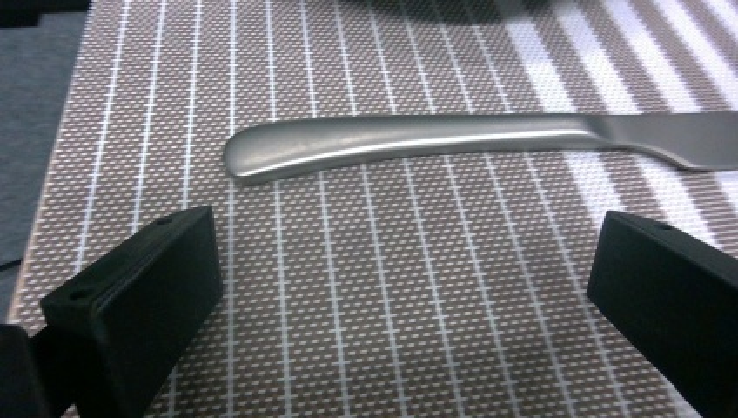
please estimate depth for the steel table knife located at (436, 140)
Use m. Digits only. -> 0.115
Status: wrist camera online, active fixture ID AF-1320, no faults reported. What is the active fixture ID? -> The active fixture ID is AF-1320.
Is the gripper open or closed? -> The gripper is open.
From the camera's point of view, is pixel (167, 328) or the grey striped placemat located at (366, 288) farther away? -> grey striped placemat located at (366, 288)
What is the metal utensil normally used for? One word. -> Cutting
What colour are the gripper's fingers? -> Black
